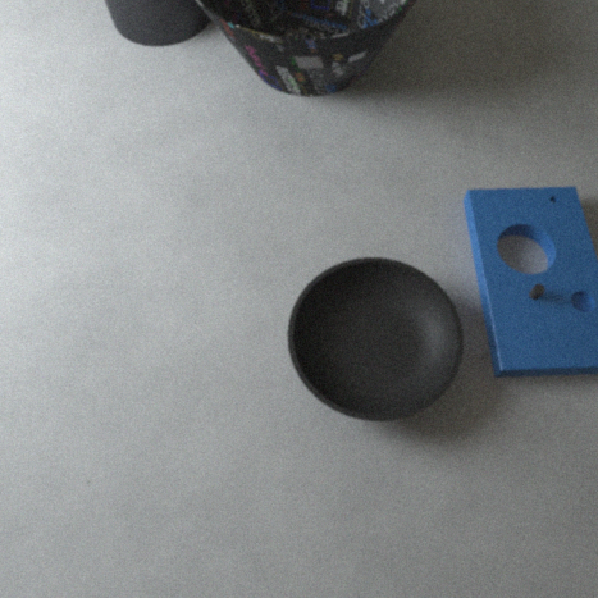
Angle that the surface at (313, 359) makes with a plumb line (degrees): 49
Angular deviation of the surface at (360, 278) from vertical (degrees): 42
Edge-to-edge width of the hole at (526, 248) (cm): 3
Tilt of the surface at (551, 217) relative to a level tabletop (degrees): 0
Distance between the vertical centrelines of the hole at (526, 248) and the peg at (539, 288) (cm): 3
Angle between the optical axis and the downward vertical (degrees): 26
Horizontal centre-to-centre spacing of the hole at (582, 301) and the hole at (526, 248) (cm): 4
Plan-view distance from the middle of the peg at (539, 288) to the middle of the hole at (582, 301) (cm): 3
